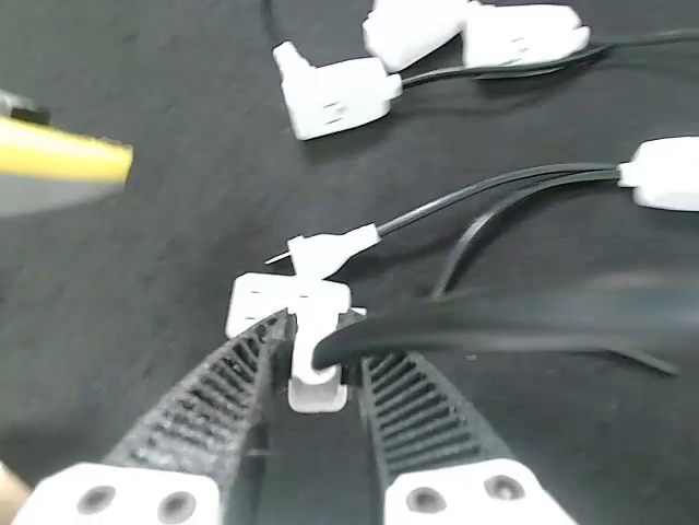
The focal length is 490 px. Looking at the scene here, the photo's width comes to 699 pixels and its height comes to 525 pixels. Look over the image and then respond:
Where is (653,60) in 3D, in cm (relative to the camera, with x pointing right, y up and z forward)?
(16.3, 10.2, 26.1)

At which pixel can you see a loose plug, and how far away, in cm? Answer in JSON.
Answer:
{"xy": [329, 249], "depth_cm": 22.0}

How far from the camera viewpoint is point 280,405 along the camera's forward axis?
0.691ft

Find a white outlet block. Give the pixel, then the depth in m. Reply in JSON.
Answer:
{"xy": [253, 303], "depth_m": 0.208}

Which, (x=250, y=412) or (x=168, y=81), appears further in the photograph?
(x=168, y=81)

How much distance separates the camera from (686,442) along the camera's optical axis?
0.191 metres

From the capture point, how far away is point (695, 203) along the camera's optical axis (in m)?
0.221

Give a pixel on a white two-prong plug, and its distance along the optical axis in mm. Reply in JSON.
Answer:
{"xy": [315, 377], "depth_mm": 118}

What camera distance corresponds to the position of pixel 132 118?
0.914 feet

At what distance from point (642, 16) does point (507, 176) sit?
131 millimetres

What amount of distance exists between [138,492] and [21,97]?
302mm

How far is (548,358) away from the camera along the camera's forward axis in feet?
0.682

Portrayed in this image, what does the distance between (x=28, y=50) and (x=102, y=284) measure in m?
0.176

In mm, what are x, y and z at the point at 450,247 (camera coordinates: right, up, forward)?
(50, 3, 231)

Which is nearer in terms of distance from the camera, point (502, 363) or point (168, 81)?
point (502, 363)

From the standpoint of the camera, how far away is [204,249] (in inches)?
9.54

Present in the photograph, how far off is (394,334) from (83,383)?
195 mm

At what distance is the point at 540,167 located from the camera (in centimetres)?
23.8

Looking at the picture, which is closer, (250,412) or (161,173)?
(250,412)

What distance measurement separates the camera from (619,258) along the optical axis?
0.221 metres
